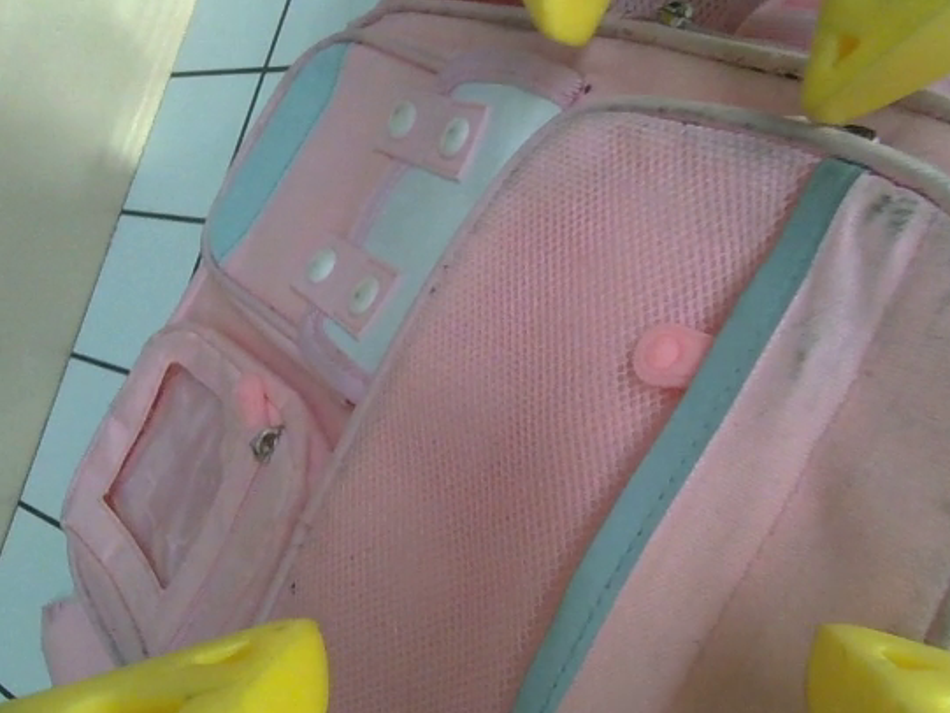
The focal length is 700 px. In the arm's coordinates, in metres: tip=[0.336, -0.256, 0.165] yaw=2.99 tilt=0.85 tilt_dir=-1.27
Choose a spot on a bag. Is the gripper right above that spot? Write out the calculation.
Bag: at (576, 376)
Where the gripper would land: (657, 646)
Error right in the image ≈ -0.016 m
Error up in the image ≈ 0.054 m
Image right, in the arm's axes = (cos(yaw), sin(yaw)) = (cos(2.99), sin(2.99)) = (-0.989, 0.151)
Image up, in the arm's axes = (-sin(yaw), cos(yaw)) = (-0.151, -0.989)
Move = error right × image right + error up × image up = -0.016 × (-0.989, 0.151) + 0.054 × (-0.151, -0.989) = (0.008, -0.056) m
New position = tip + move = (0.336, -0.256) + (0.008, -0.056) = (0.344, -0.312) m
Length of the move = √(0.008² + (-0.056)²) = 0.057 m
Lined up (within 0.02 m)? 0.057 ≥ 0.02, so no
